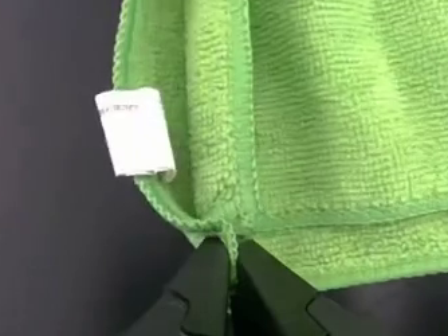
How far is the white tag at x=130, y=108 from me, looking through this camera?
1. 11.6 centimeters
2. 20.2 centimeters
1
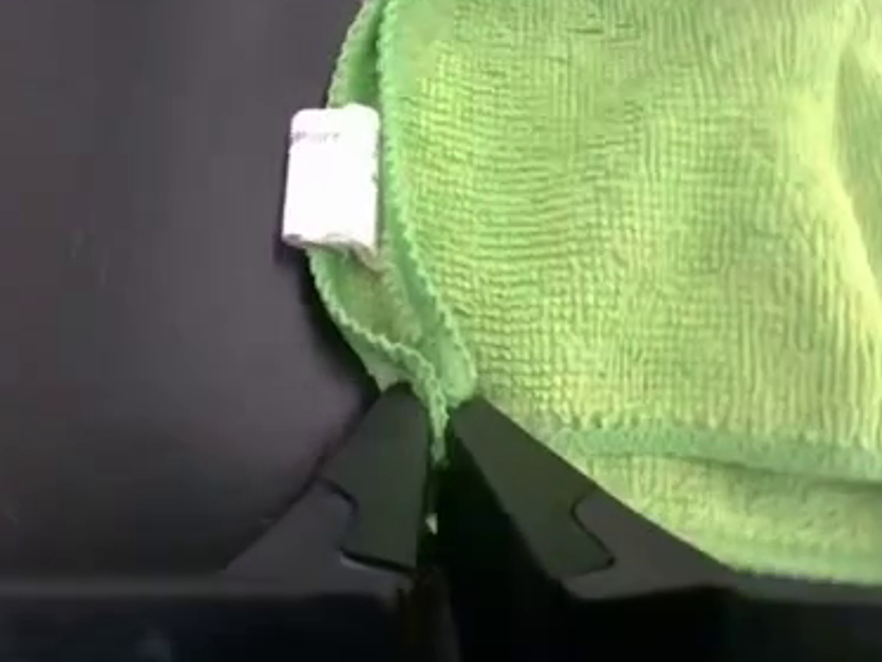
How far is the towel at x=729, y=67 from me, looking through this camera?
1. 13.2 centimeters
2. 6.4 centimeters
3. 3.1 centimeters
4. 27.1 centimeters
1
